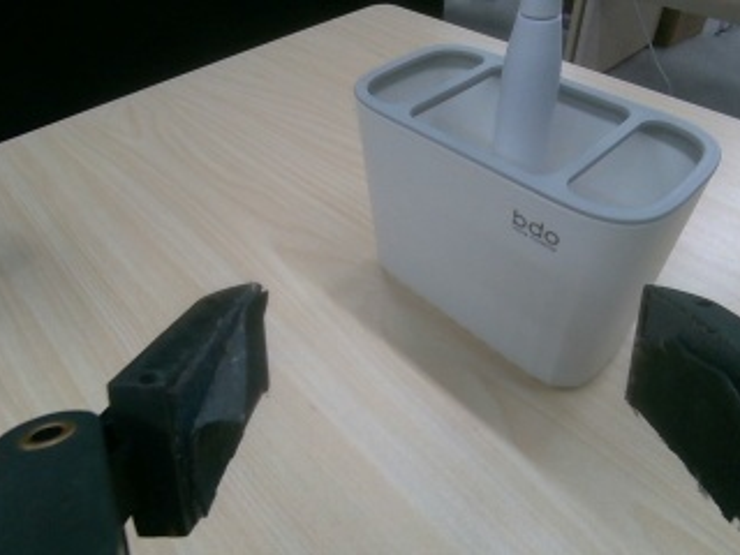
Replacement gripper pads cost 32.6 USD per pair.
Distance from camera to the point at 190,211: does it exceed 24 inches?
No
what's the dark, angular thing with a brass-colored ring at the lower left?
a gripper finger
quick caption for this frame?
A robot gripper's two dark jaws are open in front of a white holder with a grey rim on a light wood table.
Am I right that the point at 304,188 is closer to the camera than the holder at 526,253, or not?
No
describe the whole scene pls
A light wood-grain table fills most of the view, with a white, grey-rimmed compartment holder marked "bdo" standing on it and a pale handle-like piece rising from its middle. Two dark gripper jaws reach in from the left and right edges. Beyond the table, the upper left is black and part of a room shows at the upper right.
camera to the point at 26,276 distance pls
The depth is 13 inches.
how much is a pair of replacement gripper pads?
A pair of replacement gripper pads costs 32.6 USD.
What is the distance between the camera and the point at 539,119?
8 inches.
